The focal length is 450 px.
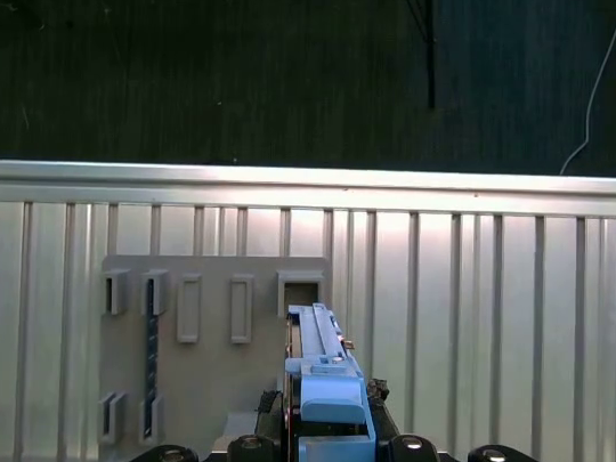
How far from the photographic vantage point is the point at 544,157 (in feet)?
4.125

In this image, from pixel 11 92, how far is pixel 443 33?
1.199 m

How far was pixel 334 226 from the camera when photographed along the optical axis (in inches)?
16.46

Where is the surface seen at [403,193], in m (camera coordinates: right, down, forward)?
(0.088, -0.035, 0.422)

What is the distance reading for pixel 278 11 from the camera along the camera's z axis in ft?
4.012

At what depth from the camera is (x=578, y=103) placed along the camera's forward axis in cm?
126.3

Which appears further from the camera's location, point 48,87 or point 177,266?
point 48,87

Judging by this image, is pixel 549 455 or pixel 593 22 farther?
pixel 593 22

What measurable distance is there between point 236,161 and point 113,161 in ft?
1.104

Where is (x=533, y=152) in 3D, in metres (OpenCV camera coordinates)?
(0.623, -0.218, 1.255)

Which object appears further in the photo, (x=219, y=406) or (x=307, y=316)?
(x=219, y=406)

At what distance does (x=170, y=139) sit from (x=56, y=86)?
35.0cm

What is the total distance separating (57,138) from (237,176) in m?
1.024

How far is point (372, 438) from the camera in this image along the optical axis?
123 mm

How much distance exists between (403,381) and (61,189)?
1.184 ft

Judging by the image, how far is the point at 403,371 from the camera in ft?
1.382

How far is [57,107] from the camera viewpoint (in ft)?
3.941

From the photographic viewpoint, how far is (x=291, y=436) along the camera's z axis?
130 mm

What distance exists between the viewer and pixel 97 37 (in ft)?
3.950

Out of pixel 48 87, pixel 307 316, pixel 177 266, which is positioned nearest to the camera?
pixel 307 316

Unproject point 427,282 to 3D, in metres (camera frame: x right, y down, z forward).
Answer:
(0.110, 0.047, 0.423)

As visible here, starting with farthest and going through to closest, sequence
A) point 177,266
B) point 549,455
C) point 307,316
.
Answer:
point 549,455, point 177,266, point 307,316

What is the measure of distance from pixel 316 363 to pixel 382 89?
1.178 meters
